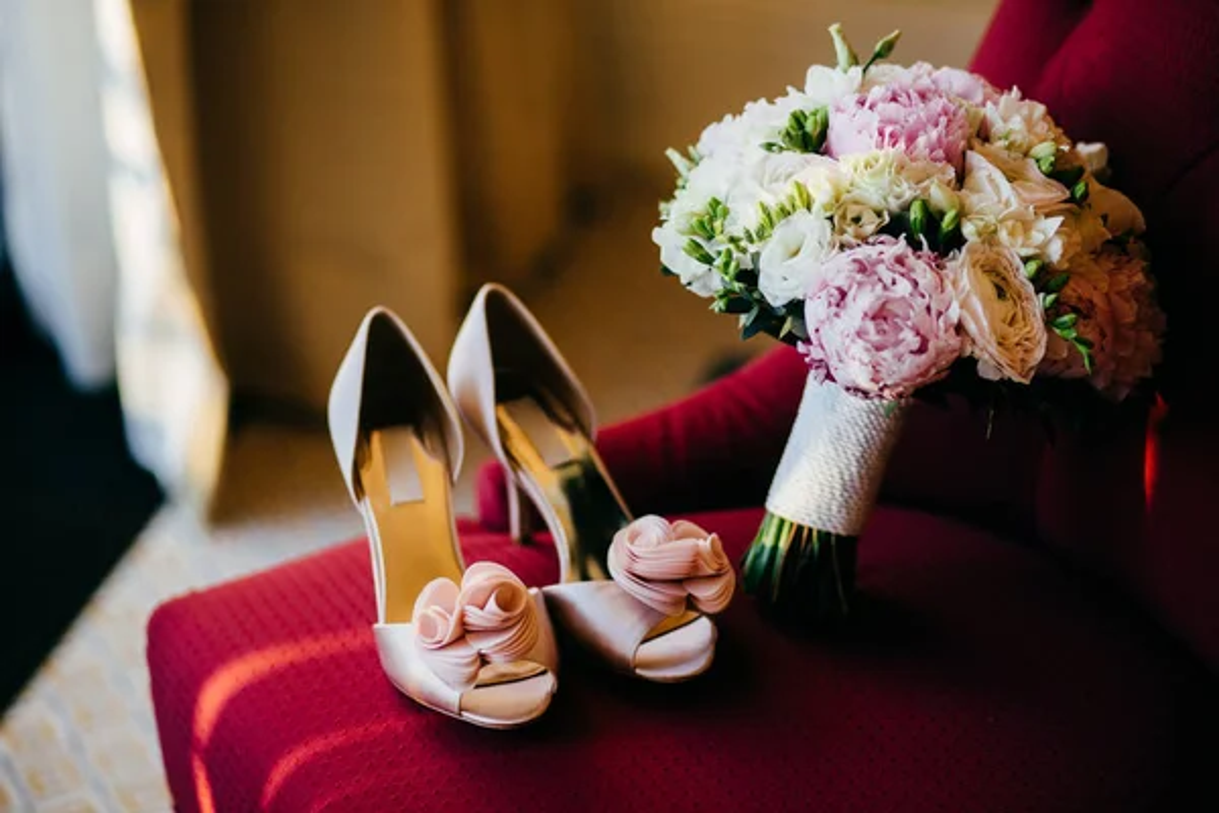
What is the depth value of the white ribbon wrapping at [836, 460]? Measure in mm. approx. 973mm
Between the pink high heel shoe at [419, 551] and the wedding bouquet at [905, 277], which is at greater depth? the pink high heel shoe
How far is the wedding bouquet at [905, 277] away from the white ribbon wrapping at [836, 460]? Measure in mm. approx. 140mm
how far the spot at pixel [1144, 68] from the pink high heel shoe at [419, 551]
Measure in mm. approx. 451mm
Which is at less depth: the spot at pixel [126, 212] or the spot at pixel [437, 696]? the spot at pixel [437, 696]
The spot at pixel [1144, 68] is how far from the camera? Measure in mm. approx. 1019mm
